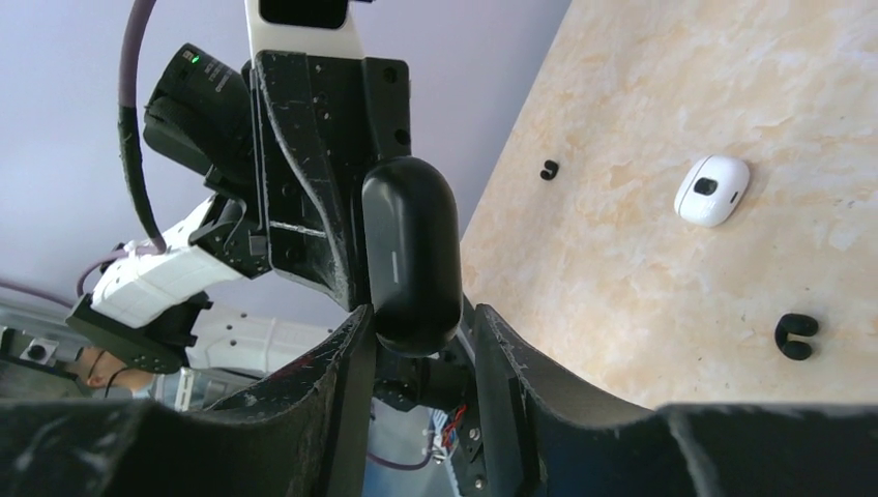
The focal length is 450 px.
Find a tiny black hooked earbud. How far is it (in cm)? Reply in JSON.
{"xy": [796, 325], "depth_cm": 25.4}
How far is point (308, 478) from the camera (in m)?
0.06
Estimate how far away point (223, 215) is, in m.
0.33
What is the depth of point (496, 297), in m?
0.61
